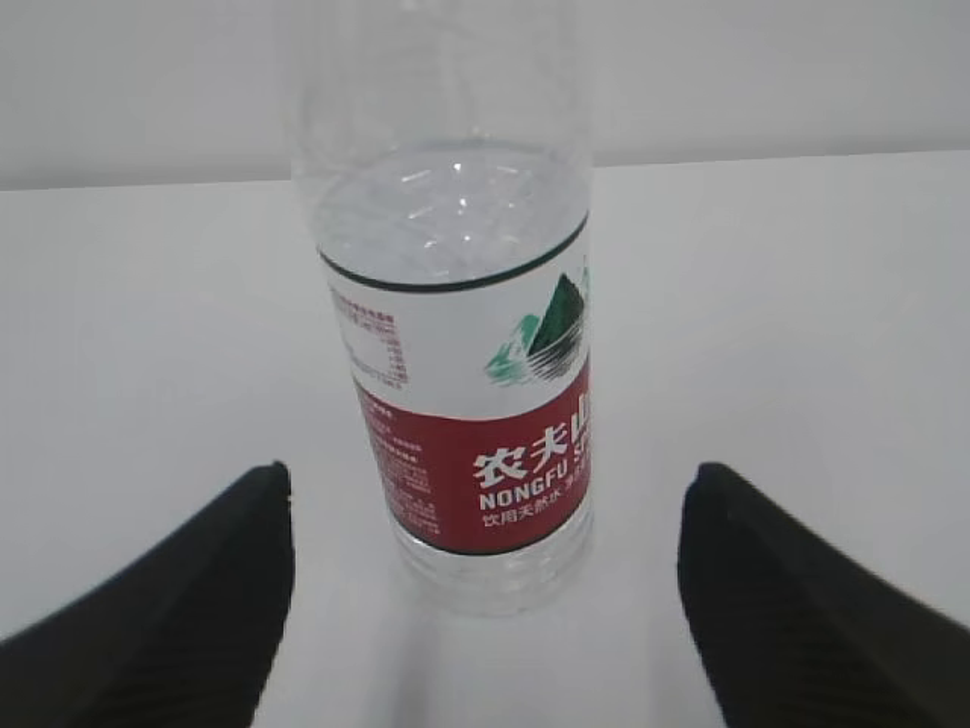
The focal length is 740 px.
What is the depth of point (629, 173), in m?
0.427
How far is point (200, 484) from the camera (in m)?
0.275
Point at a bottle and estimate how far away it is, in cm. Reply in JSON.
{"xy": [435, 114], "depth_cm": 43.4}
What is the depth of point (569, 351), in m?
0.170
